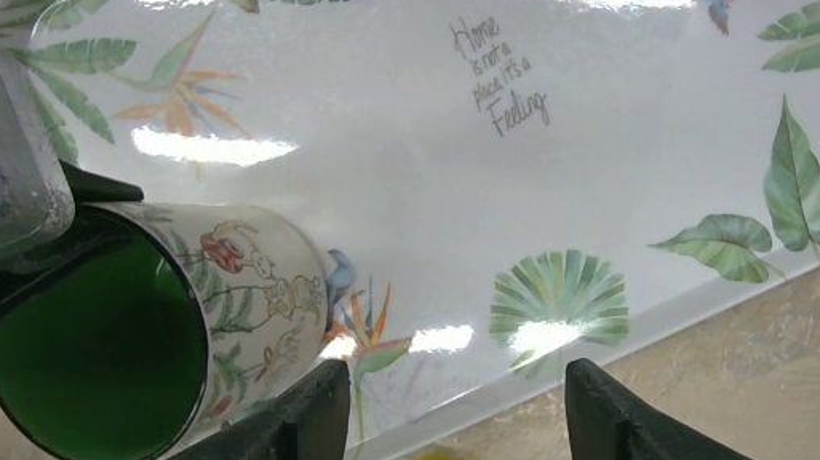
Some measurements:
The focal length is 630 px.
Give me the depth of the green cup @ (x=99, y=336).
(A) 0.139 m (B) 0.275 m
(B)
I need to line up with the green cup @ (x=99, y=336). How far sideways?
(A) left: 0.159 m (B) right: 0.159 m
(A)
